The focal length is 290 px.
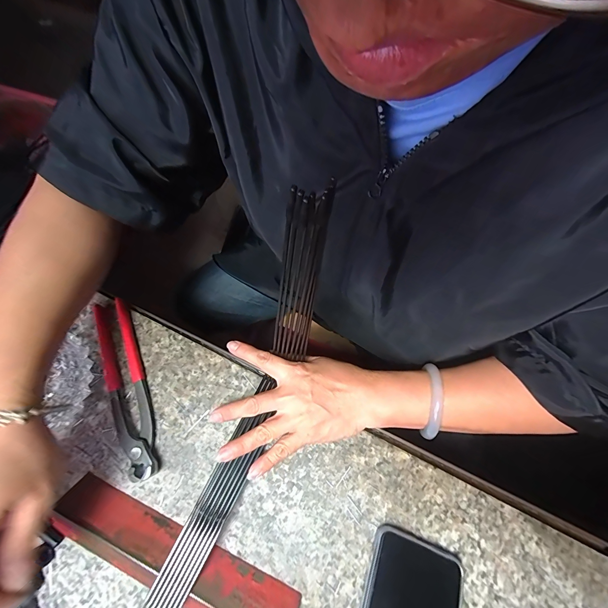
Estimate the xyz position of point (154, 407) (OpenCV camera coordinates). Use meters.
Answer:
(-0.159, 0.110, 0.308)

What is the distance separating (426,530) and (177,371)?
0.950ft

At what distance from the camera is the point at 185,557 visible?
24.0cm

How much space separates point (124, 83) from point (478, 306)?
1.046ft

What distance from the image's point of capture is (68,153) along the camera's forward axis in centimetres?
23.7

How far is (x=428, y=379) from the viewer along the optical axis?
272 millimetres

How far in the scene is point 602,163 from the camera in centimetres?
14.6

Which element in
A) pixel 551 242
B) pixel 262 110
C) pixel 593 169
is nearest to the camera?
pixel 593 169

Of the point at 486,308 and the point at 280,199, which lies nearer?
the point at 486,308

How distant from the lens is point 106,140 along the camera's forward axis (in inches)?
9.07

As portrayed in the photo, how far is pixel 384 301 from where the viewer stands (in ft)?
0.939

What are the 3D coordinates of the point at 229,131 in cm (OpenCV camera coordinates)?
(-6.0, -13.7, 23.1)

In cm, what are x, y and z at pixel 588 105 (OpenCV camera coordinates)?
(13.4, -9.4, 13.6)

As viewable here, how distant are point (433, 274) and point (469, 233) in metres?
0.044

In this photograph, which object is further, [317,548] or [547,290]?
[317,548]

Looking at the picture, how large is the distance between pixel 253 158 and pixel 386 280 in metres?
0.158

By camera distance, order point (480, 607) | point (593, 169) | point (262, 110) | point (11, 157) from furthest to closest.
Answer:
point (11, 157)
point (480, 607)
point (262, 110)
point (593, 169)

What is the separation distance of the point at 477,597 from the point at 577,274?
0.277m

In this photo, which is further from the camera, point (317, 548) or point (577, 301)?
point (317, 548)

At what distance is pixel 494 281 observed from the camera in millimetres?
207

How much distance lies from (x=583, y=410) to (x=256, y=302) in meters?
0.469

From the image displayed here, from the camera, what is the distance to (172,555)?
9.44 inches

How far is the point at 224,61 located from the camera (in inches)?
7.75
